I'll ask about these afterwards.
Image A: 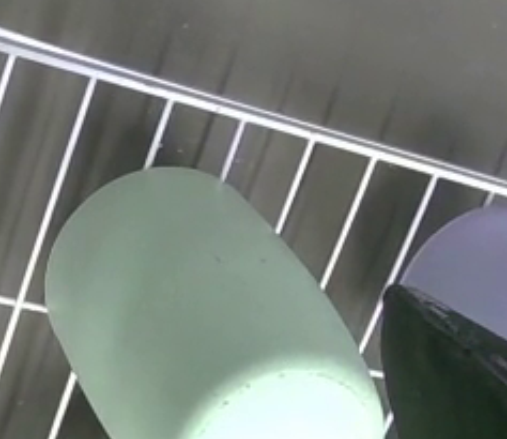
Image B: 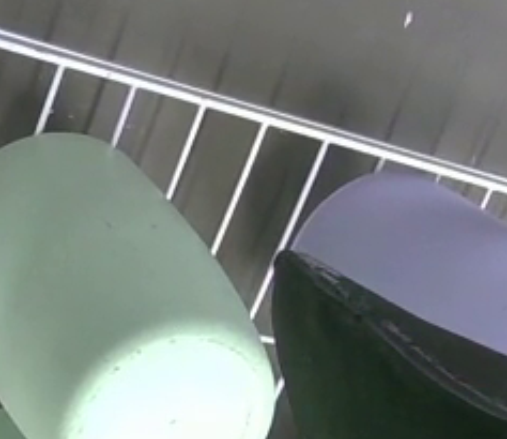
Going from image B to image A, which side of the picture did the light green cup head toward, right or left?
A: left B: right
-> B
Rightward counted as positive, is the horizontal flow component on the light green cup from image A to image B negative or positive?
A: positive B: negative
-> B
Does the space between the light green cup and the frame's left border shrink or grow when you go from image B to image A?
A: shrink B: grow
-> B
